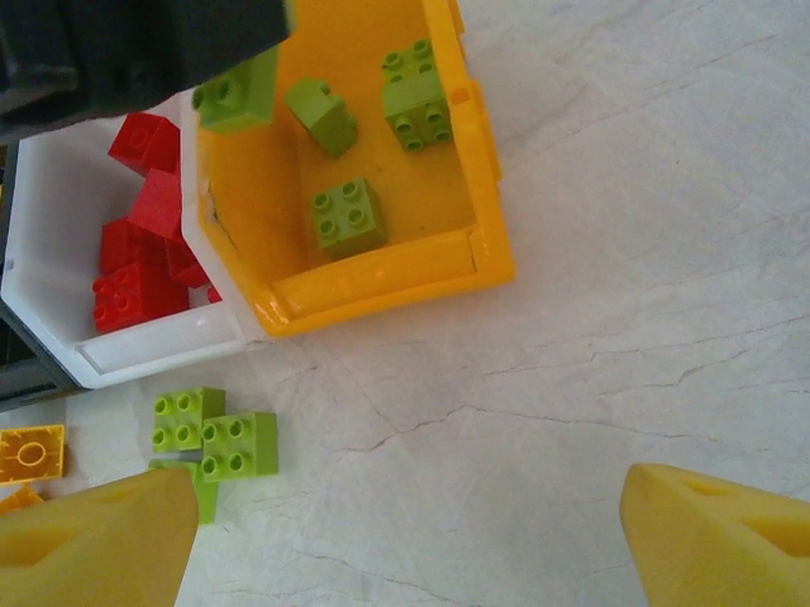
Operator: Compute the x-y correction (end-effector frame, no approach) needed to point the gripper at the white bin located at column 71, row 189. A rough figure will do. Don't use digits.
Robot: left nineteen centimetres; up one centimetre
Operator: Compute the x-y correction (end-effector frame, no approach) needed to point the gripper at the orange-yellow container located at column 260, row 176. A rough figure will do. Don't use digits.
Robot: left seven centimetres; up two centimetres
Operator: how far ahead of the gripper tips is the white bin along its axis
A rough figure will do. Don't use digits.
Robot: twenty-two centimetres
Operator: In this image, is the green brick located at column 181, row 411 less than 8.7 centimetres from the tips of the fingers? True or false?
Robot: false
